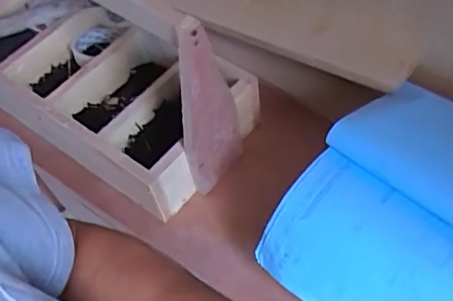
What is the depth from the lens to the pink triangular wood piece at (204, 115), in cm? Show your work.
Opposite edges: (193, 16), (205, 193)
Actual size across the line of sight ~ 24.4 cm
Size in pixels = sqrt((205 - 193)**2 + (193 - 16)**2) = 177 px
Focal length ~ 530 px
Depth = focal length * actual size / size in pixels = 530 * 24.4 / 177 = 73.1 cm
